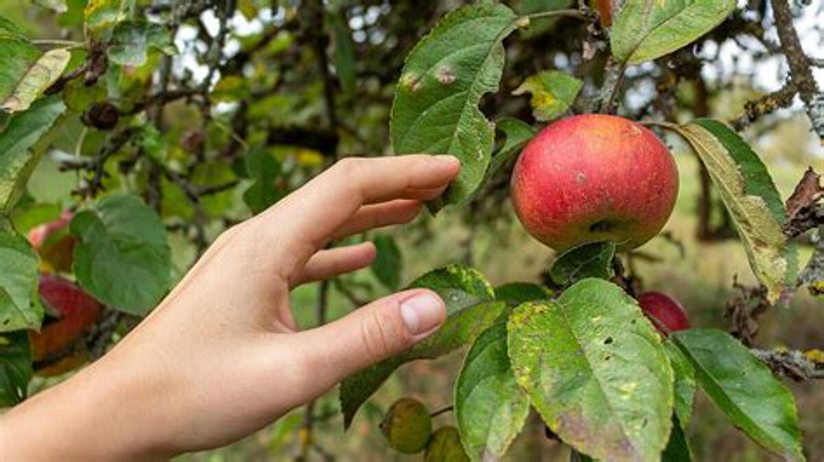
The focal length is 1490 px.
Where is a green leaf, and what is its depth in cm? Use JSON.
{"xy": [748, 202], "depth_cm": 62.1}
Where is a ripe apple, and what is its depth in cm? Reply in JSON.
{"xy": [595, 183], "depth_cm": 63.4}
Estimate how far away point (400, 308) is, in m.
0.605
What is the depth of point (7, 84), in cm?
66.3
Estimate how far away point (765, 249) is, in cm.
61.5
